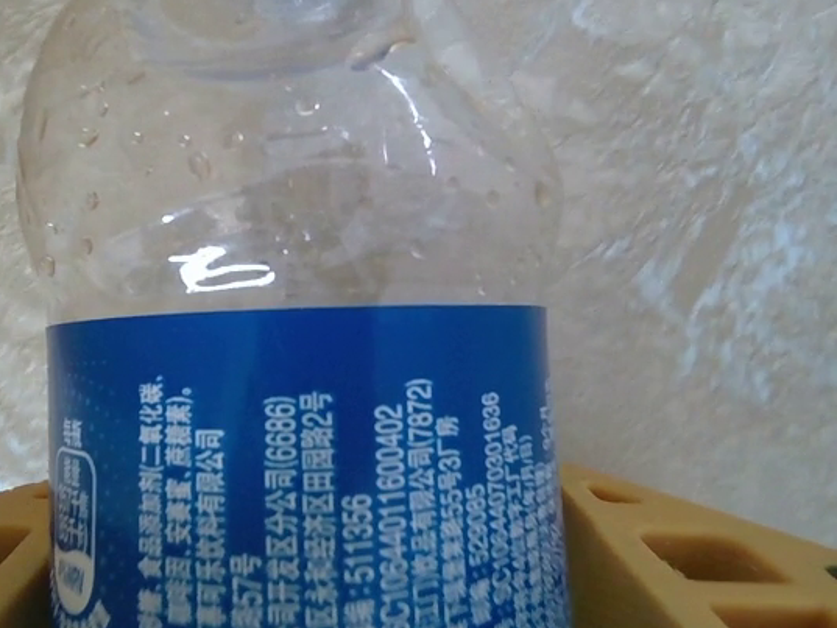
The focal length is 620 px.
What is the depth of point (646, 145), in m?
0.099
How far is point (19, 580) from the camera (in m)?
0.060
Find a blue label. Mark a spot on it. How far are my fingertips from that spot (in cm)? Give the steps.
Where the fingertips would meet: pixel (339, 491), depth ≈ 9.4 cm
Blue label: pixel (318, 477), depth ≈ 5.6 cm
Ahead = object depth − fingertip depth = 5.6 − 9.4 = -3.8 cm
Right of the fingertips ≈ -0.2 cm
Down from the fingertips ≈ -1.5 cm
Straight-line distance = √(ahead² + right² + down²) = √((-3.8)² + (-0.2)² + (-1.5)²) = 4.1 cm
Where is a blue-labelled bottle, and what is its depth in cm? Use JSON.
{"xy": [292, 228], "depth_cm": 7.2}
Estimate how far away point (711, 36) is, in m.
0.098
